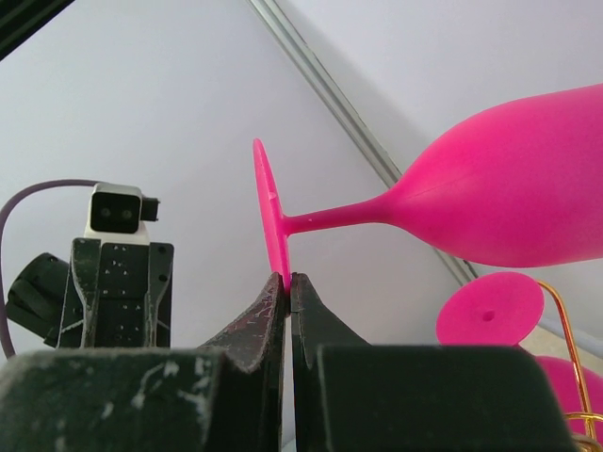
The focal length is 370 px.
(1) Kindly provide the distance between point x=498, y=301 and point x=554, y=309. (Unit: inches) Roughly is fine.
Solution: 17 inches
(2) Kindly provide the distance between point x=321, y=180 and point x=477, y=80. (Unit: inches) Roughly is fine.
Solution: 15 inches
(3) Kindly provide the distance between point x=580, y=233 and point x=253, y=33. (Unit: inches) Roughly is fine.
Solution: 26 inches
